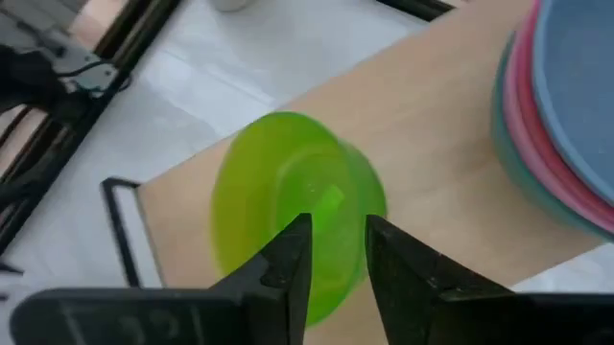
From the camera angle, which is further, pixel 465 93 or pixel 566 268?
pixel 566 268

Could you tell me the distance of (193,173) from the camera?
0.276 meters

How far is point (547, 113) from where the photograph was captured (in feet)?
0.417

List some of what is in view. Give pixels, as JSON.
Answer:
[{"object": "green bowl", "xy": [289, 205]}]

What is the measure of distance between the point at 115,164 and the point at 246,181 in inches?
14.75

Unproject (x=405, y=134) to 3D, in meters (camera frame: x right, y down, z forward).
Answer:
(0.076, -0.031, 0.242)

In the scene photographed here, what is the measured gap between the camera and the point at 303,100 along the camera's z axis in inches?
10.60

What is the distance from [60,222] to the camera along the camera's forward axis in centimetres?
49.3

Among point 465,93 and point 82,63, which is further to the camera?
point 82,63

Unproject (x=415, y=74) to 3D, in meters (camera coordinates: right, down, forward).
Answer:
(0.087, -0.081, 0.251)

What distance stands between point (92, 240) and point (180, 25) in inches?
14.69

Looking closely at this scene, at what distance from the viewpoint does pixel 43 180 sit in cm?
50.9

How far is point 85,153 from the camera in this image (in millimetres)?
508

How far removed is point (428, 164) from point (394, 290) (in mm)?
176

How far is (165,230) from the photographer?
269mm

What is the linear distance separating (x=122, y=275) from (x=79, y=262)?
0.087 m

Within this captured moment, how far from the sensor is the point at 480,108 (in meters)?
0.233
